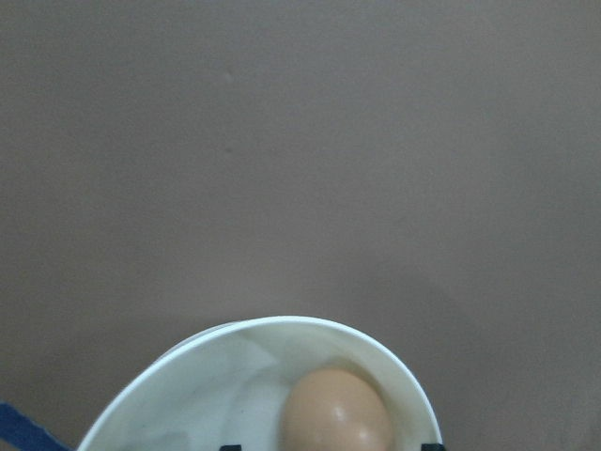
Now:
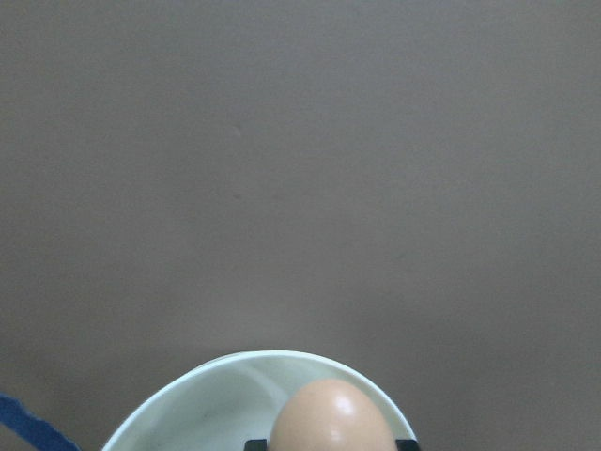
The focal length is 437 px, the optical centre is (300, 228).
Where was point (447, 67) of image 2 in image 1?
[449, 19]
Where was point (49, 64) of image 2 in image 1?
out of view
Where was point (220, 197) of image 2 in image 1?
[209, 150]
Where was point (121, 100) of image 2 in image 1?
[94, 32]
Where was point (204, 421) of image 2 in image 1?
[194, 397]
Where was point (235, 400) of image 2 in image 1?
[228, 373]
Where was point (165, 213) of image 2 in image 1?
[147, 166]
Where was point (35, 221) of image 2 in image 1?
out of view
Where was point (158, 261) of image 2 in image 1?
[139, 221]
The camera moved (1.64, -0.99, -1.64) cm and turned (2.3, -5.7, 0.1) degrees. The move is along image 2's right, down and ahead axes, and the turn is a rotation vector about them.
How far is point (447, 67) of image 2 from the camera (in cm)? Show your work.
Match in image 1: (449, 19)
Lens distortion: small
Without the rotation = (449, 19) rotated by (-2.3, 5.7, -0.1) degrees = (496, 32)
Disparity in x = 496 - 447 = 49 px
Pixels from centre = 496 - 300 = 196 px
Depth = (focal length · move right - pixels from centre · move ahead) / disparity = (437 · 1.64 - 196 · (-1.64)) / 49 = (716.68 - (-321.44)) / 49 = 1038.12 / 49 = 21.2 cm
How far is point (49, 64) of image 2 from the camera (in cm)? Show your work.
Match in image 1: out of view, so can't triangulate
Estimated depth ≈ 17.2 cm
